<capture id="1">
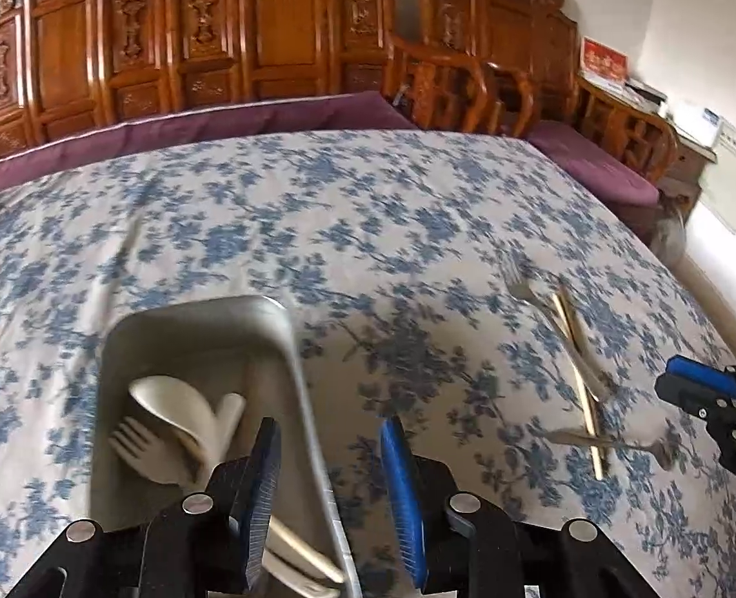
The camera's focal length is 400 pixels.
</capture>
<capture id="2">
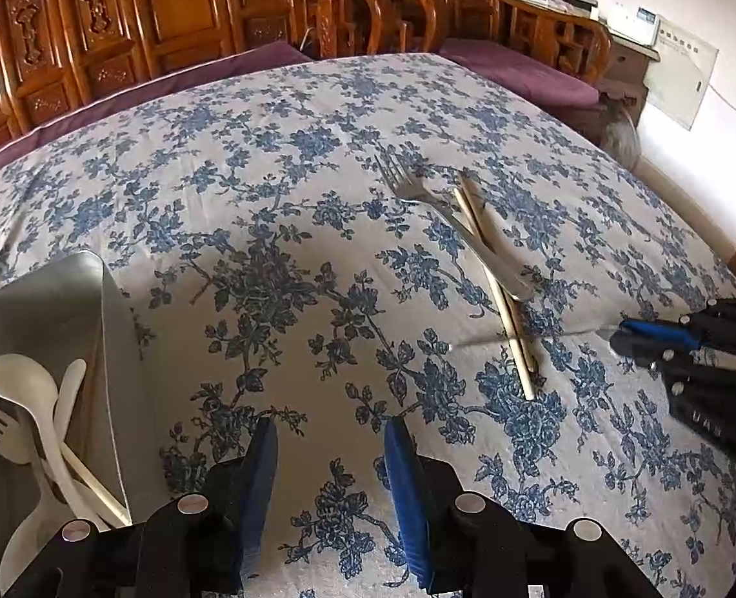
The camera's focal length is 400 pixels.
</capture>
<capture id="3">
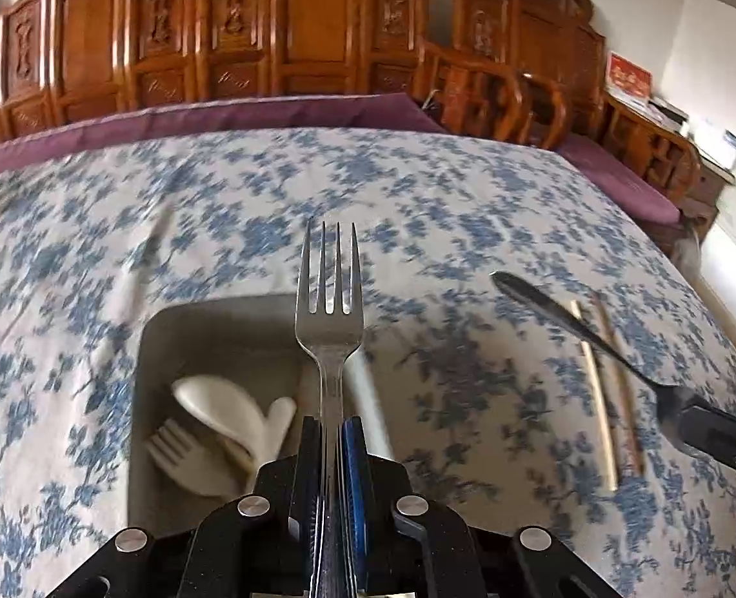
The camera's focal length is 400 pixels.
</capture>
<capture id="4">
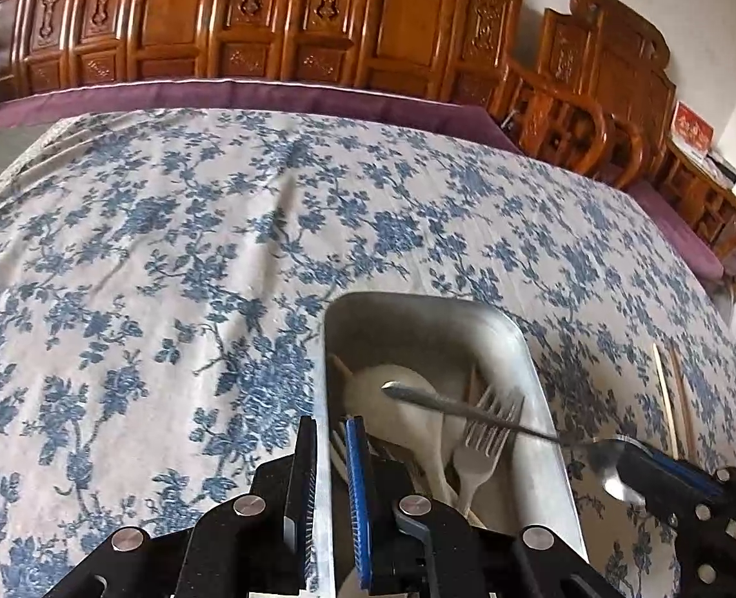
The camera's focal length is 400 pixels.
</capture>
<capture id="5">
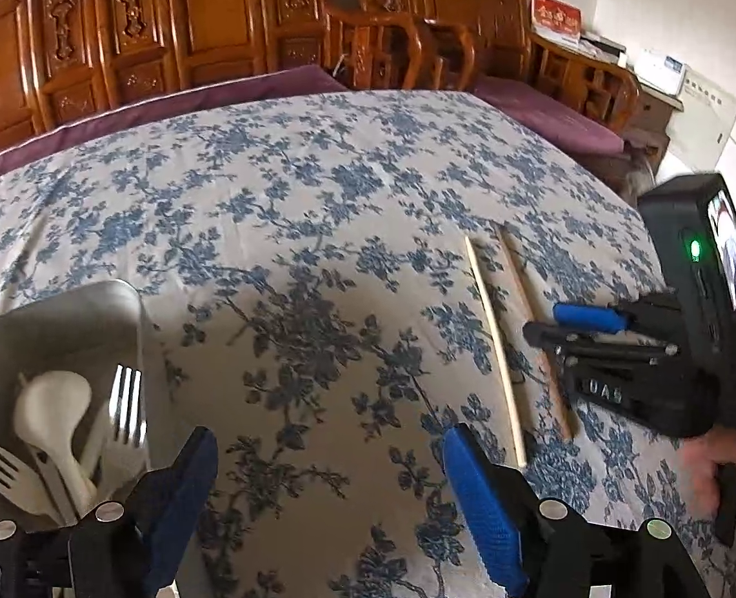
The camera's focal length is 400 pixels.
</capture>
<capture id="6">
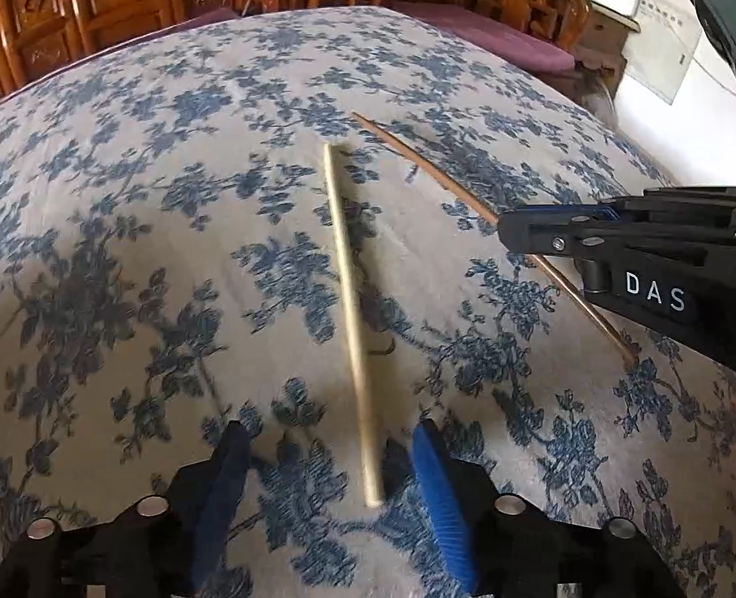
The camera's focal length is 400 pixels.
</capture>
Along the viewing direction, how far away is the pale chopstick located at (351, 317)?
6.0 inches.
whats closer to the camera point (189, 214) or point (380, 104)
Point (189, 214).
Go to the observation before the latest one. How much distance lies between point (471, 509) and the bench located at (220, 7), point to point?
50.6 inches.
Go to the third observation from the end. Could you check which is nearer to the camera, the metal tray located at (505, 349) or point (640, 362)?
The metal tray located at (505, 349).
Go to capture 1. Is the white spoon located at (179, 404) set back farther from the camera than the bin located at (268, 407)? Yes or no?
No.
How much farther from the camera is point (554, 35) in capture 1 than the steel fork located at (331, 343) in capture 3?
41.3 inches.
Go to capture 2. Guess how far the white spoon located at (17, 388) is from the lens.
5.9 inches.
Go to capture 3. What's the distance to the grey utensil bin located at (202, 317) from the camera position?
8.9 inches.
